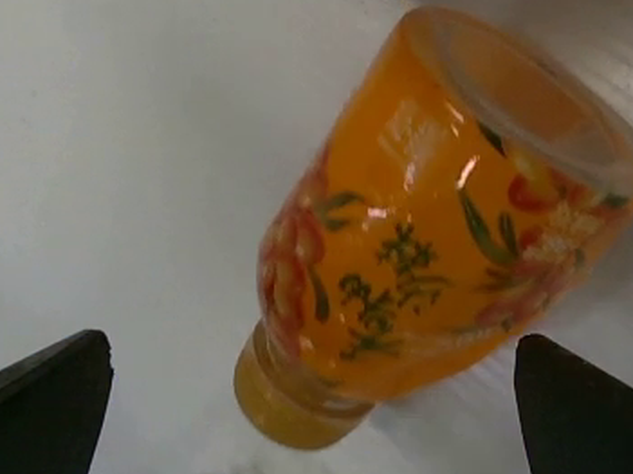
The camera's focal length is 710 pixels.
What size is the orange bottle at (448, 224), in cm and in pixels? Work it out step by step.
Real size ≈ 11.9 cm
Opposite edges: (307, 447), (551, 62)
Apparent size = √((551 − 307)² + (447 − 62)²) = 456 px
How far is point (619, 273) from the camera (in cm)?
17.4
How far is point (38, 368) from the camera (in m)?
0.12
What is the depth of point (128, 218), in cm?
28.1
